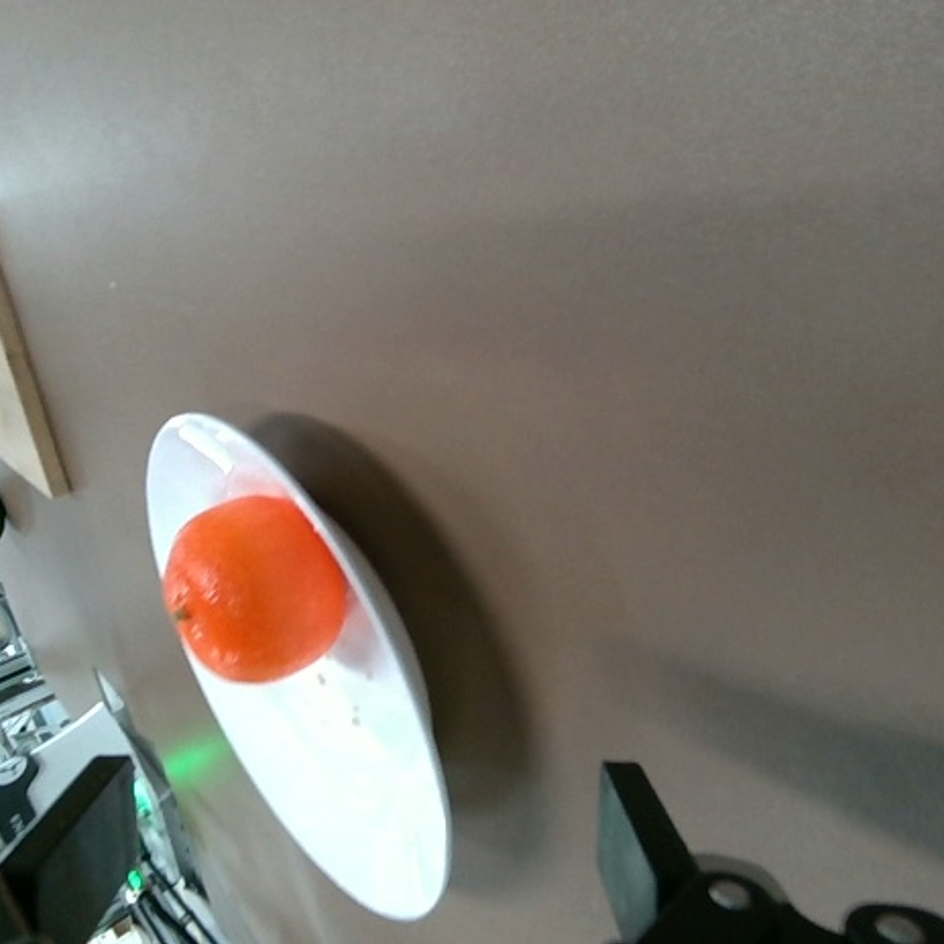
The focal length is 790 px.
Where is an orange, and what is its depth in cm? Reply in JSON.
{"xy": [255, 588], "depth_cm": 28.0}
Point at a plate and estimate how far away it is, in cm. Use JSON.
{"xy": [332, 741], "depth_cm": 37.5}
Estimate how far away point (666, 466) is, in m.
0.18
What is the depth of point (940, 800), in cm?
15.4
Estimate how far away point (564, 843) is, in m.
0.26
